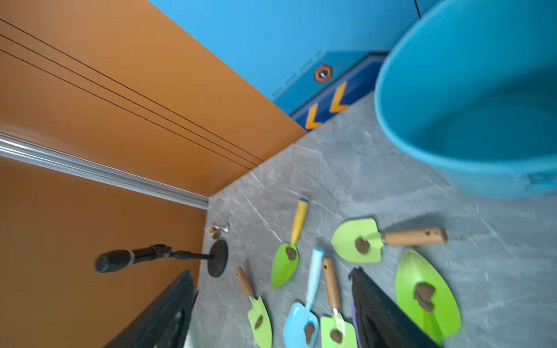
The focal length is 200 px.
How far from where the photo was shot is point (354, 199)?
0.413 m

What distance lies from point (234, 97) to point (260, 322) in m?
0.522

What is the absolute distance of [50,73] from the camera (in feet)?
1.388

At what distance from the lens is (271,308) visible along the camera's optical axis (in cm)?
47.4

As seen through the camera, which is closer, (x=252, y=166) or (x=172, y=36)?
(x=172, y=36)

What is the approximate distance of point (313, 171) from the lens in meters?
0.519

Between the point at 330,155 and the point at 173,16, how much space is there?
0.421 meters

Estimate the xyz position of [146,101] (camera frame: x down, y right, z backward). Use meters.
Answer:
(-0.161, -0.318, -0.492)

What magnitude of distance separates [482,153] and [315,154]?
313 millimetres

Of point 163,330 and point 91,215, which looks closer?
point 163,330

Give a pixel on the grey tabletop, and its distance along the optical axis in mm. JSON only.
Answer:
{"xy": [347, 180], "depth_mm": 439}

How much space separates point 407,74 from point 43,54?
2.178 ft

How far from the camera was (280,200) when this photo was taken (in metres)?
0.572

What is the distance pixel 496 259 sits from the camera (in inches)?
9.93

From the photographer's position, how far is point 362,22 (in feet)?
1.219

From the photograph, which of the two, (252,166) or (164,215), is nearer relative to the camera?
(252,166)

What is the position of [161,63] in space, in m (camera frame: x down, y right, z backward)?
(-0.212, -0.236, -0.417)

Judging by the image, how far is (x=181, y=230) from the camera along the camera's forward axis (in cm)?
84.0
